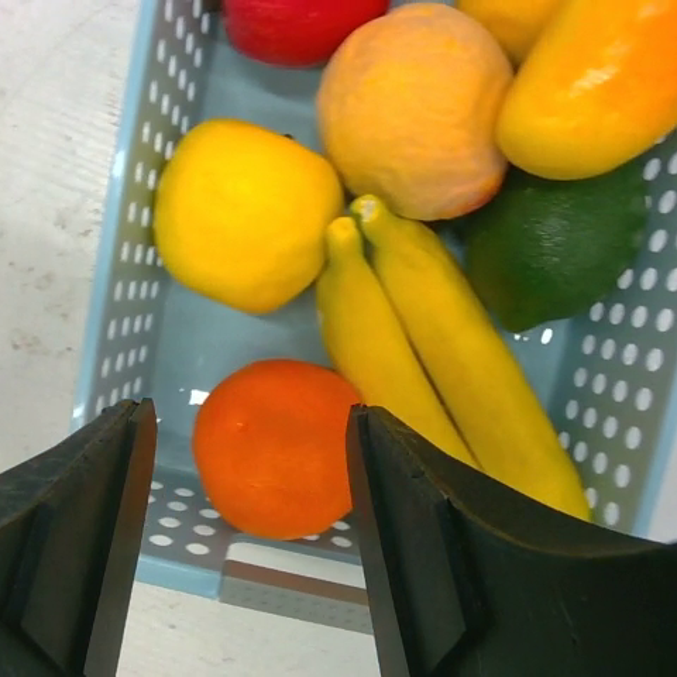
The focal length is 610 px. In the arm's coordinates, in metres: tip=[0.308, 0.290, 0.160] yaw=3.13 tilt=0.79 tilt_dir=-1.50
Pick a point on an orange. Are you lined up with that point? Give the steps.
Orange: at (271, 422)
Going straight down, the gripper lands at: (272, 360)
Gap right in the image ≈ 0.000 m
Gap up in the image ≈ -0.021 m
Image right, in the arm's axes = (cos(yaw), sin(yaw)) = (cos(3.13), sin(3.13)) = (-1.000, 0.012)
Image up, in the arm's axes = (-sin(yaw), cos(yaw)) = (-0.012, -1.000)
Move = gap right × image right + gap up × image up = 0.000 × (-1.000, 0.012) + (-0.021) × (-0.012, -1.000) = (0.000, 0.021) m
Target = tip + move = (0.308, 0.290) + (0.000, 0.021) = (0.308, 0.311) m
Distance to move = √(0.000² + 0.021²) = 0.021 m
Lined up (within 0.02 m)? 0.021 ≥ 0.02, so no
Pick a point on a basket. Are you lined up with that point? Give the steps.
Basket: at (607, 360)
Going straight down, the gripper lands at: (272, 360)
Gap right in the image ≈ 0.138 m
Gap up in the image ≈ 0.000 m
Image right, in the arm's axes = (cos(yaw), sin(yaw)) = (cos(3.13), sin(3.13)) = (-1.000, 0.012)
Image up, in the arm's axes = (-sin(yaw), cos(yaw)) = (-0.012, -1.000)
Move = gap right × image right + gap up × image up = 0.138 × (-1.000, 0.012) + 0.000 × (-0.012, -1.000) = (-0.138, 0.002) m
Target = tip + move = (0.308, 0.290) + (-0.138, 0.002) = (0.170, 0.292) m
Distance to move = √((-0.138)² + 0.002²) = 0.138 m
Lined up (within 0.02 m)? 0.138 ≥ 0.02, so no
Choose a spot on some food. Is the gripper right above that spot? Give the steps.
Food: at (416, 76)
Going straight down, the gripper lands at: (272, 360)
Gap right in the image ≈ 0.052 m
Gap up in the image ≈ 0.103 m
Image right, in the arm's axes = (cos(yaw), sin(yaw)) = (cos(3.13), sin(3.13)) = (-1.000, 0.012)
Image up, in the arm's axes = (-sin(yaw), cos(yaw)) = (-0.012, -1.000)
Move = gap right × image right + gap up × image up = 0.052 × (-1.000, 0.012) + 0.103 × (-0.012, -1.000) = (-0.053, -0.102) m
Target = tip + move = (0.308, 0.290) + (-0.053, -0.102) = (0.255, 0.188) m
Distance to move = √((-0.053)² + (-0.102)²) = 0.115 m
Lined up (within 0.02 m)? 0.115 ≥ 0.02, so no
